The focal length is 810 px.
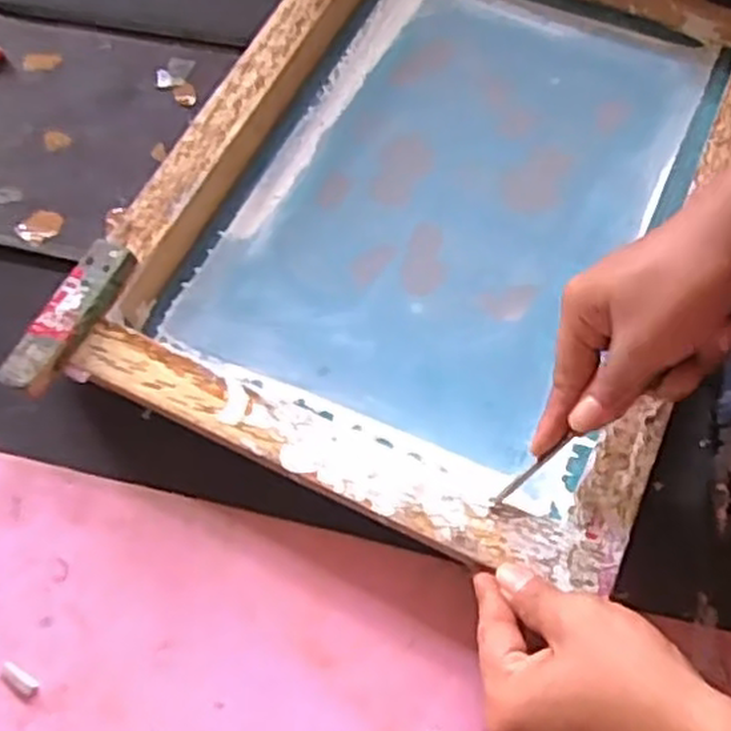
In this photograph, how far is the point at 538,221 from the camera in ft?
1.818

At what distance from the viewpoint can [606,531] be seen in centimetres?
43.9

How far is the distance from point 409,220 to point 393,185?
0.032 metres

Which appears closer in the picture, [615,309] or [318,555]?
[615,309]

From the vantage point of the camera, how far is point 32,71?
2.174ft

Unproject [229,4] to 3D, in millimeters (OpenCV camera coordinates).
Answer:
(-116, -316, 685)

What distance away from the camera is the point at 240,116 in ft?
1.885

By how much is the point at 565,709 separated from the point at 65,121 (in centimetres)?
53.8

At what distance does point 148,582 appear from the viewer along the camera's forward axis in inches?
20.15

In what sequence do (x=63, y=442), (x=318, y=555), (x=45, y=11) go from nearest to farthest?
(x=318, y=555) → (x=63, y=442) → (x=45, y=11)

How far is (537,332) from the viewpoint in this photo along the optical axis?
520 millimetres

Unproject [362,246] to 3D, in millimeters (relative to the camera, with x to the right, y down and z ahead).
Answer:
(1, -86, 564)

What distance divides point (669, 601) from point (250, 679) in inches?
9.31

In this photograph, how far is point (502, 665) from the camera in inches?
15.49

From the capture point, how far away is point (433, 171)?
581mm

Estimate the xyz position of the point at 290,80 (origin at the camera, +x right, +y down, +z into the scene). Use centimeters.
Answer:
(-5.4, -21.6, 59.4)

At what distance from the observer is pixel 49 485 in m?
0.541

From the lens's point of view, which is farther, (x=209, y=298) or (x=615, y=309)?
(x=209, y=298)

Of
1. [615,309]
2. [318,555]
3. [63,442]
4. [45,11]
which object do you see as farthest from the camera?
[45,11]

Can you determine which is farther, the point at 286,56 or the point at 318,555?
the point at 286,56

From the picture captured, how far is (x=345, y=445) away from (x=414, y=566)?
0.267 feet

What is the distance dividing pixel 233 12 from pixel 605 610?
0.567 meters

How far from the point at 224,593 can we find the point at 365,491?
106mm
